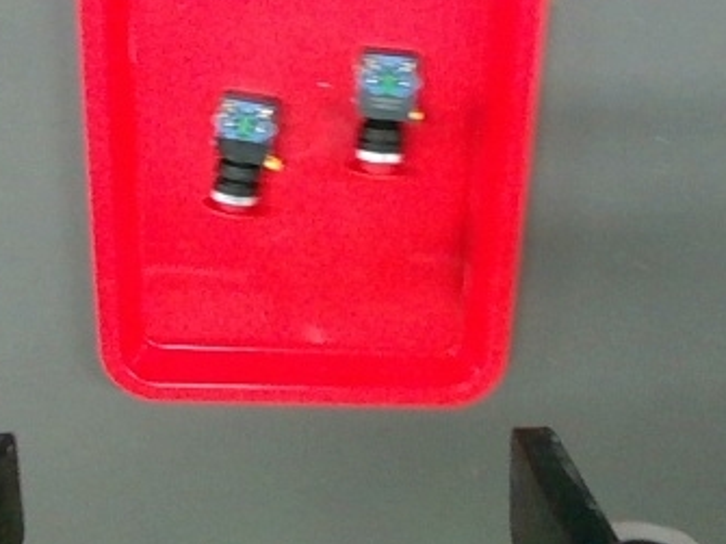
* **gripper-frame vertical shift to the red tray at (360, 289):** down 0.052 m
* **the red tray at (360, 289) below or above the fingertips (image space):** above
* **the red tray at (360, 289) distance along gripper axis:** 0.388 m
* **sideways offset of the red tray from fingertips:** right 0.036 m
